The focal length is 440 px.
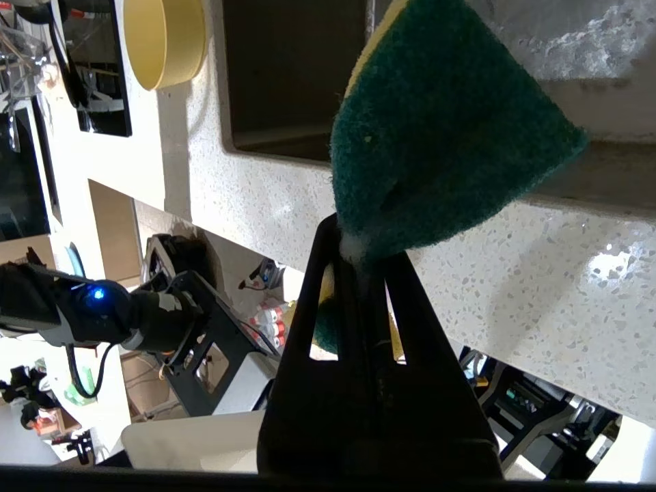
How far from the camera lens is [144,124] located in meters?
0.623

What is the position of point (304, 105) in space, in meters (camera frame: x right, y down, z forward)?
(-0.029, -0.165, 0.519)

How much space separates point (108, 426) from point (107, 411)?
76 millimetres

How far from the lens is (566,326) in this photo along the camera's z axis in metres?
0.233

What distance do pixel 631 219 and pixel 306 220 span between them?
23.9 centimetres

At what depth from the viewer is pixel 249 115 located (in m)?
0.482

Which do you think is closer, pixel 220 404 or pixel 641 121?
pixel 641 121

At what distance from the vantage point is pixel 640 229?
19.9cm

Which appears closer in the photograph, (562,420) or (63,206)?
(562,420)

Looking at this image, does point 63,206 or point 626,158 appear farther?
point 63,206

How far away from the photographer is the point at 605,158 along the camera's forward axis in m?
0.318

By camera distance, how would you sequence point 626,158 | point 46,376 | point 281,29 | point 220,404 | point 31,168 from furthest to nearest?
point 46,376 > point 31,168 > point 220,404 > point 281,29 > point 626,158

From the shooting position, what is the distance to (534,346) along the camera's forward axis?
24.9 cm

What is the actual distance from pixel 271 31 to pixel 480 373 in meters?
0.876

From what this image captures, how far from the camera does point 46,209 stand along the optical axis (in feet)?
4.183

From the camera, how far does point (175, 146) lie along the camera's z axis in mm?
559

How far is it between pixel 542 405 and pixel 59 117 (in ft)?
4.176

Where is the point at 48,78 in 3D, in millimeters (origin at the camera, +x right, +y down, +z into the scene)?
(-623, -372, 956)

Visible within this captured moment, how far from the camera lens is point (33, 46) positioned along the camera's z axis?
39.56 inches

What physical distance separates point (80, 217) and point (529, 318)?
4.037ft

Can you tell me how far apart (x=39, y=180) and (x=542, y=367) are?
54.49 inches

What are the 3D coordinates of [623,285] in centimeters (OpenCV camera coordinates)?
(13.7, 1.9, 20.9)

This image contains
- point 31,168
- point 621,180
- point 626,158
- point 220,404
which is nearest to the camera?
point 621,180
